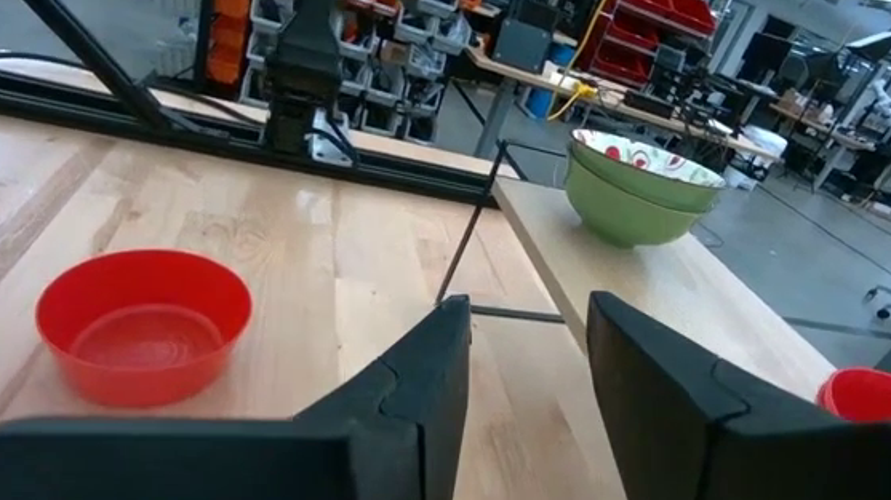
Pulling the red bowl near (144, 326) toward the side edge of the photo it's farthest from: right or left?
Right.
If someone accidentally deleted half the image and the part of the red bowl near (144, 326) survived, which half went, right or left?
Right.
